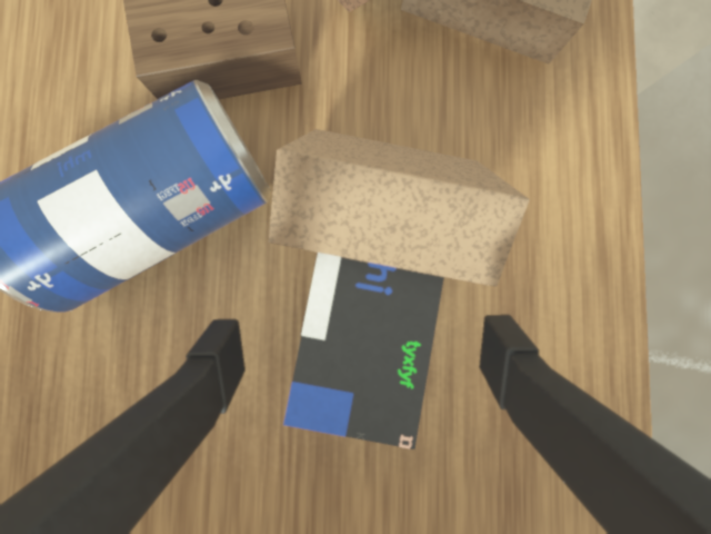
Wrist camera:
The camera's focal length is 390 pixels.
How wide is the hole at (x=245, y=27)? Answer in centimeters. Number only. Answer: 0.8
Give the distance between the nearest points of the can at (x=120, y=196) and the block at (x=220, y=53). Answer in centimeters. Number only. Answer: 1.4
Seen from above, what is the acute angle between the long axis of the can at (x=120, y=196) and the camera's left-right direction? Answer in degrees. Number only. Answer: 30
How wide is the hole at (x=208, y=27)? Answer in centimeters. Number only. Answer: 0.7
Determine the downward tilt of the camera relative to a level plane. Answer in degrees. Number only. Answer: 85
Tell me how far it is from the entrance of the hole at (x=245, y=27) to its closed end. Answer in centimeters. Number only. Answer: 0.3
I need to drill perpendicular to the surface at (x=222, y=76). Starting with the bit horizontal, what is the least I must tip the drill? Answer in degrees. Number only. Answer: 0
